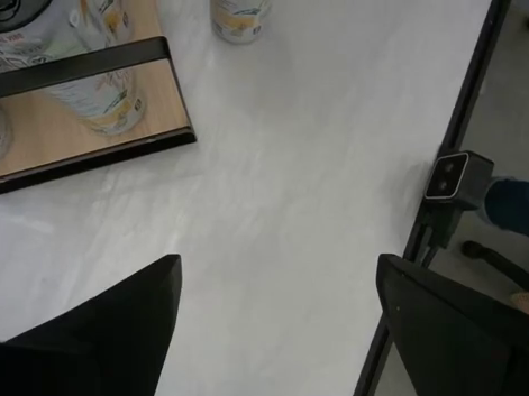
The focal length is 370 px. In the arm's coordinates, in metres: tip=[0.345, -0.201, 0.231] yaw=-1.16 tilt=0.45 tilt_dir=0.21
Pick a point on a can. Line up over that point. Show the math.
Can: at (233, 21)
Spot straight below the gripper: (230, 249)
Gap right in the picture ≈ 0.000 m
Gap up in the picture ≈ 0.201 m
Picture right, in the arm's axes = (cos(yaw), sin(yaw)) = (cos(-1.16), sin(-1.16)) = (0.399, -0.917)
Picture up, in the arm's axes = (-sin(yaw), cos(yaw)) = (0.917, 0.399)
Move = gap right × picture right + gap up × picture up = 0.000 × (0.399, -0.917) + 0.201 × (0.917, 0.399) = (0.184, 0.080) m
Target = tip + move = (0.345, -0.201) + (0.184, 0.080) = (0.529, -0.121) m
Length of the move = √(0.184² + 0.080²) = 0.201 m
Lined up to begin with (within 0.02 m)? 0.201 ≥ 0.02, so no
